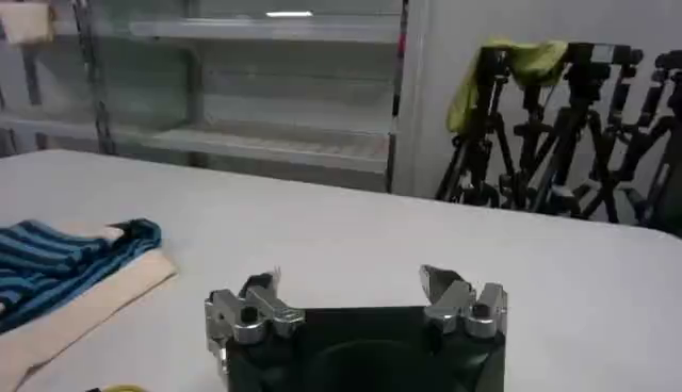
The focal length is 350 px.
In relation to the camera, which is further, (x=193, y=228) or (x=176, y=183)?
(x=176, y=183)

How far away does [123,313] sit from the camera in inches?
11.73

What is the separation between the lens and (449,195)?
1.088m

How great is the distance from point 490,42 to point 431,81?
1.216ft

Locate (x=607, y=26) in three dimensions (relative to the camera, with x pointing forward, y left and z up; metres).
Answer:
(1.249, -0.940, 0.632)

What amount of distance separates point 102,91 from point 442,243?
3.913ft

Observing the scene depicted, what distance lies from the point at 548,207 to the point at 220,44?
1.372 metres

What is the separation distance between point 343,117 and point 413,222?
3.222 ft

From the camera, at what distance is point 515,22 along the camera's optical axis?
130.3 cm

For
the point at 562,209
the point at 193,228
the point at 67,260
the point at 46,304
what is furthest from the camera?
the point at 562,209

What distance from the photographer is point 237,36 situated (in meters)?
1.037

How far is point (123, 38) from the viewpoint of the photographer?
1154 millimetres

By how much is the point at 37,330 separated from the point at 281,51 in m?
1.311

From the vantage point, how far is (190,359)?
25.6cm

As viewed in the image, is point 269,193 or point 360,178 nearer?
point 269,193

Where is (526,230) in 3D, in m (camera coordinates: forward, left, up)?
(0.489, -0.253, -0.039)

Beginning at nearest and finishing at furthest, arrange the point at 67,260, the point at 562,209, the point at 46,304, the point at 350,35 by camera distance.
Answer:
the point at 46,304
the point at 67,260
the point at 350,35
the point at 562,209

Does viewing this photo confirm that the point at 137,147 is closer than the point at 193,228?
No

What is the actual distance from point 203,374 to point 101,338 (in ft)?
0.312

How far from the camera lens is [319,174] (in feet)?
4.805

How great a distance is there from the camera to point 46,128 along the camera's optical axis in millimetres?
1339

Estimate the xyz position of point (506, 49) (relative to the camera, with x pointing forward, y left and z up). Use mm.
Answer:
(914, -421, 399)

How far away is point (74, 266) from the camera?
0.338 meters
